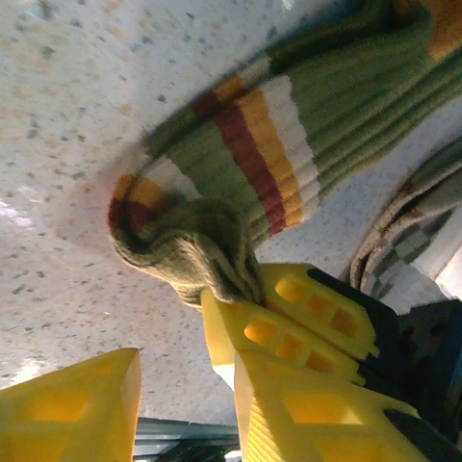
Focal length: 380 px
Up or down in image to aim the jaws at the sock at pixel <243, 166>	up
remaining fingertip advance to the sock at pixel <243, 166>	66 millimetres
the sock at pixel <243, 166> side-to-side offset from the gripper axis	20 millimetres right
